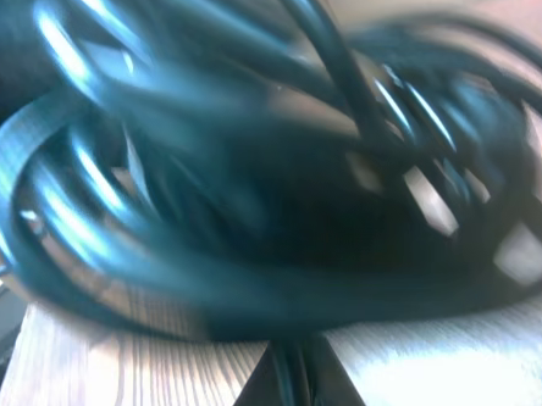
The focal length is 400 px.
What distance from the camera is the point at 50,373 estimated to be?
1.495ft

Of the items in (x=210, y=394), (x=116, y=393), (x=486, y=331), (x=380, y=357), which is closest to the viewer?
(x=486, y=331)

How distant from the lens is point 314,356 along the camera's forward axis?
77mm

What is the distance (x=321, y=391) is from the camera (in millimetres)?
64

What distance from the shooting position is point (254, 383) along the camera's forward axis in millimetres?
67

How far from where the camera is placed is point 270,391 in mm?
64

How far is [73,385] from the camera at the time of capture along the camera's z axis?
0.40m

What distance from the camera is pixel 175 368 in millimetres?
325

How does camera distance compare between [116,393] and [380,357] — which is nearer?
[380,357]

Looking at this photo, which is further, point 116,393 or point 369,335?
point 116,393

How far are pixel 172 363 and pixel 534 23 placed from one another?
19.04 inches

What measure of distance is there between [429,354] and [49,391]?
40.2 cm

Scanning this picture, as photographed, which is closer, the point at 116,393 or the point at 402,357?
the point at 402,357

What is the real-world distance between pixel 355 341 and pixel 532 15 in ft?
1.34

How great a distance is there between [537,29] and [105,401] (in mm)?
540

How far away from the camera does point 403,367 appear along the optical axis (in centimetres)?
20.5

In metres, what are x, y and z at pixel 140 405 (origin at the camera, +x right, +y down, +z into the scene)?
(-0.101, 0.159, 0.315)

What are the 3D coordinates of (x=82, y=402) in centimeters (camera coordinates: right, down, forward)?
(-17.1, 18.2, 37.0)

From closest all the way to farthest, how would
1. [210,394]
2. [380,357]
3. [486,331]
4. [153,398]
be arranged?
[486,331] → [380,357] → [210,394] → [153,398]

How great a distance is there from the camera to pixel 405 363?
205 mm

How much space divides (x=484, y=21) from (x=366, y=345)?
1.441ft

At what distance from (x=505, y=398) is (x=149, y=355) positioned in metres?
0.29

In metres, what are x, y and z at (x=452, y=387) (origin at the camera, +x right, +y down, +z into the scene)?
(0.087, 0.089, 0.182)
